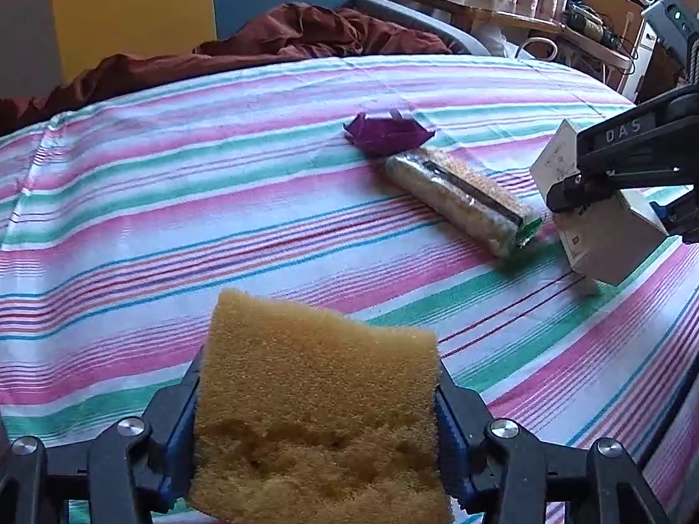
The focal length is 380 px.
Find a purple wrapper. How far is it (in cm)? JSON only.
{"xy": [387, 131], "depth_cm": 25.4}
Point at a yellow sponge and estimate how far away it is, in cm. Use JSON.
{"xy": [319, 413], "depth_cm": 8.9}
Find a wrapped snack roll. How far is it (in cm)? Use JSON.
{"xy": [461, 203], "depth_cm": 22.1}
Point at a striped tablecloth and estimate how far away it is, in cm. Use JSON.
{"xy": [195, 203], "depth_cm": 23.2}
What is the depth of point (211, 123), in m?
0.30
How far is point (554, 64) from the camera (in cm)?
55.6
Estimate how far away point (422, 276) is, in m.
0.20
